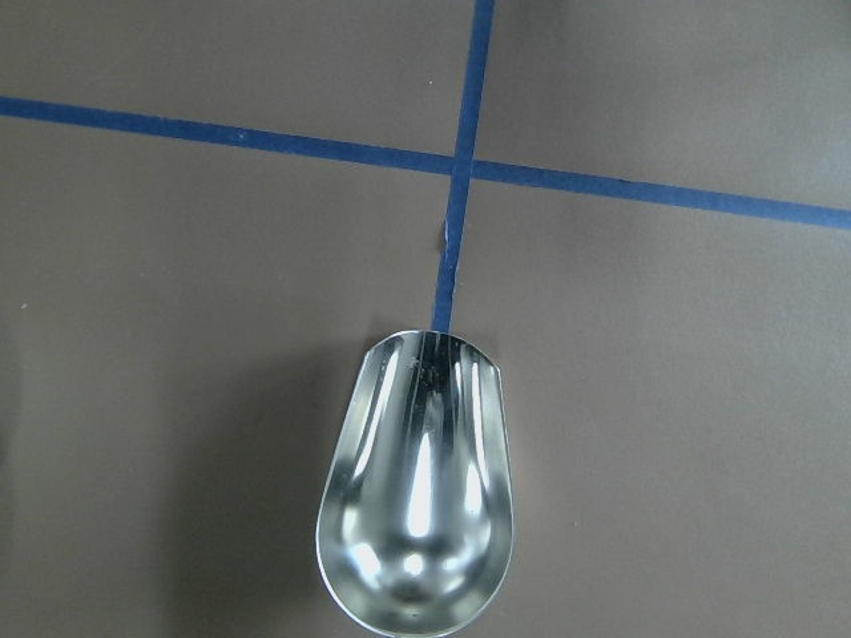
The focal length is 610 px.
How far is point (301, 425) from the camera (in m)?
0.339
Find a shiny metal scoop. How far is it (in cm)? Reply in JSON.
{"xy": [415, 528], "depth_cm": 31.5}
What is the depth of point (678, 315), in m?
0.336
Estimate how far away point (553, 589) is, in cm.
34.5
